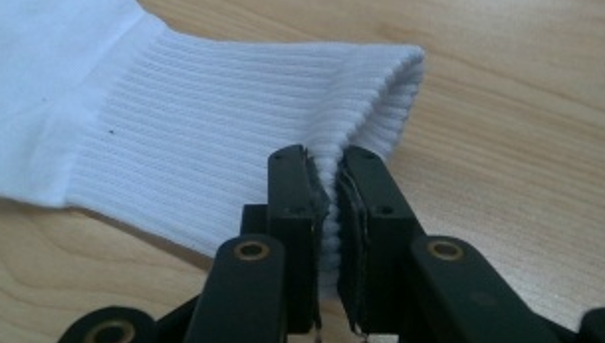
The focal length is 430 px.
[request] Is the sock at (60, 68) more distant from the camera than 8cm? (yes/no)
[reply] yes
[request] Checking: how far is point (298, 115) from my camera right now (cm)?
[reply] It's 13cm away.
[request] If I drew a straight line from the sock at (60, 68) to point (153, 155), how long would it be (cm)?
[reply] ~7cm
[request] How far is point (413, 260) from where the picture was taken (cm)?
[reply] Approximately 7cm.
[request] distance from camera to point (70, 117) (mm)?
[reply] 150mm.
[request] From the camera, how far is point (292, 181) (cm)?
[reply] Around 9cm.
